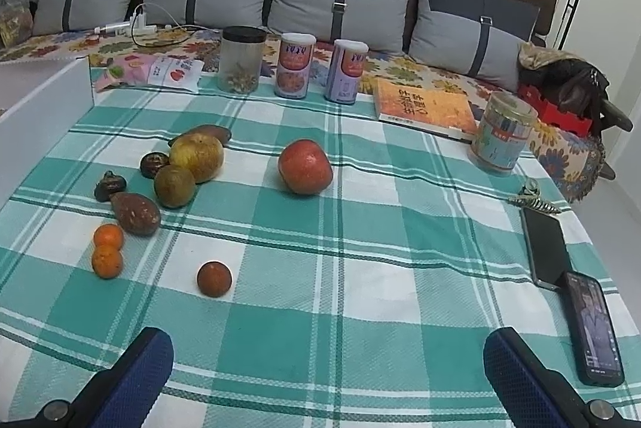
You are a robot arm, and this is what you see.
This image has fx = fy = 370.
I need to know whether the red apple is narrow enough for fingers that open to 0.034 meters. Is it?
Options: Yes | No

No

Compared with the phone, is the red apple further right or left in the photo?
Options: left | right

left

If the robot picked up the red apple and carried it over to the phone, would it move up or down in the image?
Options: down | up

down

